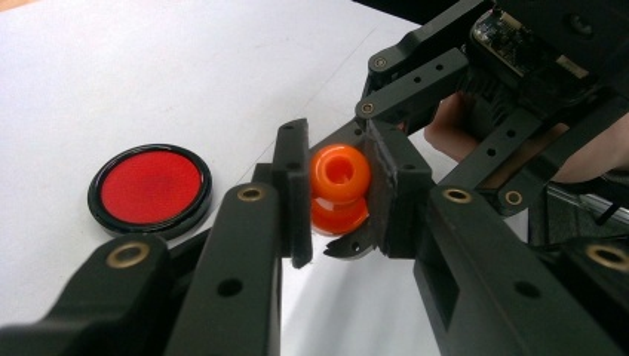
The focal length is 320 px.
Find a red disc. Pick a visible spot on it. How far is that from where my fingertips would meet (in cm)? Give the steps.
Where the fingertips would meet: pixel (328, 164), depth ≈ 10.8 cm
Red disc: pixel (152, 184), depth ≈ 19.5 cm
Forward = object depth - fingertip depth = 19.5 - 10.8 = 8.7 cm
Right of the fingertips ≈ -10.3 cm
Down from the fingertips ≈ 0.9 cm
Distance = √(forward² + right² + down²) = √(8.7² + (-10.3)² + 0.9²) = 13.5 cm
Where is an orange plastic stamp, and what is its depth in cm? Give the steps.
Position in the image: (338, 166)
Edges: (340, 144), (340, 233)
Size in pixels = 233 - 144 = 89 px
Real size ≈ 2.9 cm
Depth = focal length × real size / size in pixels = 320 × 2.9 / 89 = 10.4 cm
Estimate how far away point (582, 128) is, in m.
0.110
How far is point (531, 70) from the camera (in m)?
0.114
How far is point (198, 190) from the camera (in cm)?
19.7
